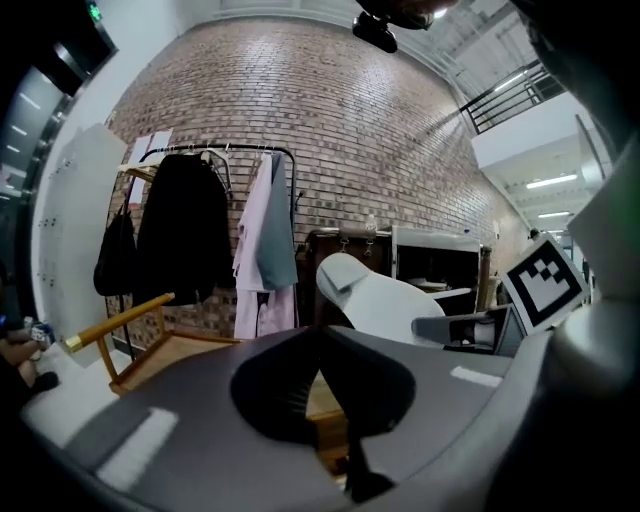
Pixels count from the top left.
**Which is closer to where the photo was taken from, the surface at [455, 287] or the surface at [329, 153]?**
surface at [455, 287]

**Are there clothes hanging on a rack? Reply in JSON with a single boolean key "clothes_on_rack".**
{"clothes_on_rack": true}

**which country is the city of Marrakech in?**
Marrakech is in Morocco.

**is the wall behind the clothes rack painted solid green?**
No, it's brick.

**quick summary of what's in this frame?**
A fisheye view of an indoor space with a brick wall, clothes hanging on a black rack, a white chair, a wooden-framed piece of furniture and a black-and-white marker, with a dark gripper in the foreground.

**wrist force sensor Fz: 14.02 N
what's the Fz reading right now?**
The Fz reading is 14.02 N.

